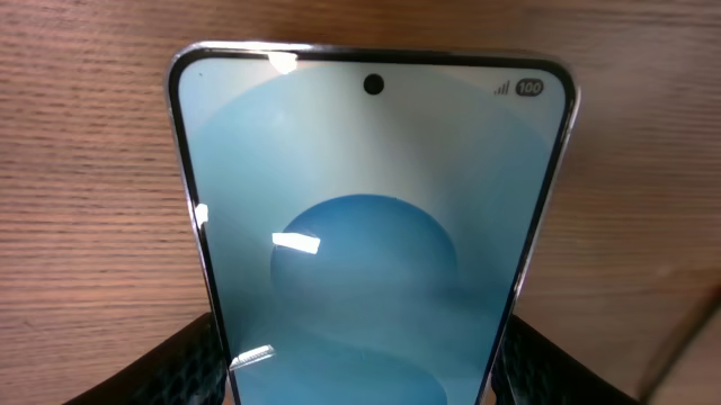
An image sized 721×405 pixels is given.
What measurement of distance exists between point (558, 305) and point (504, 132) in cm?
12.4

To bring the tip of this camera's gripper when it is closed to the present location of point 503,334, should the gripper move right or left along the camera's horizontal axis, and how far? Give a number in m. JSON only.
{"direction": "right", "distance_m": 0.036}

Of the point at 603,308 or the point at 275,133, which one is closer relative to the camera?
the point at 275,133

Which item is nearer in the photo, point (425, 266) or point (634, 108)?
point (425, 266)

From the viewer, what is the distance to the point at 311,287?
82 mm

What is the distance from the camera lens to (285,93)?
0.063m

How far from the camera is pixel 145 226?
10.7 centimetres

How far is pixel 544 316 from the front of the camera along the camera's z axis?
0.528ft

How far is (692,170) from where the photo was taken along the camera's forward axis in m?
0.133

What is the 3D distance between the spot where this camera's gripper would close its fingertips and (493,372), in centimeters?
3.8

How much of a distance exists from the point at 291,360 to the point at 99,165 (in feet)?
0.236

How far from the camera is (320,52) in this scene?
2.41 inches

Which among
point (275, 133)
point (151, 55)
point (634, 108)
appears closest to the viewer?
point (275, 133)

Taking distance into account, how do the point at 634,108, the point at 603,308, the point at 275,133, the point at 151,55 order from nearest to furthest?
the point at 275,133 → the point at 151,55 → the point at 634,108 → the point at 603,308

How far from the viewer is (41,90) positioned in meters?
0.086

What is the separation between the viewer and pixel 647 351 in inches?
7.53

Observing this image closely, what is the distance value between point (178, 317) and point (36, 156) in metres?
0.065

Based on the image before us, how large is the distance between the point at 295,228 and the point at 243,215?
0.011 meters

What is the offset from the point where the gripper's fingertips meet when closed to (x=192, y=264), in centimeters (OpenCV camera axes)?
(-5.3, -1.4, 2.1)

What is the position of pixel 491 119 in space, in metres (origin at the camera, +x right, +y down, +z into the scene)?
(0.023, -0.015, 0.065)

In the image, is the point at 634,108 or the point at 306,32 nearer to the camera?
the point at 306,32

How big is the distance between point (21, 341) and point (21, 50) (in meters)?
0.096

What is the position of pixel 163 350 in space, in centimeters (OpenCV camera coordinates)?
(-3.9, 2.9, 7.1)

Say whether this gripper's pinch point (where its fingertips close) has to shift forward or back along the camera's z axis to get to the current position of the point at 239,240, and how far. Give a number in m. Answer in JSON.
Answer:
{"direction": "back", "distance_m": 0.019}

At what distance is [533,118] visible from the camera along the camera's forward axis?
0.215ft

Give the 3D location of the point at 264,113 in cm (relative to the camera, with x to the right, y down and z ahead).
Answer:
(-1.7, -1.6, 6.4)
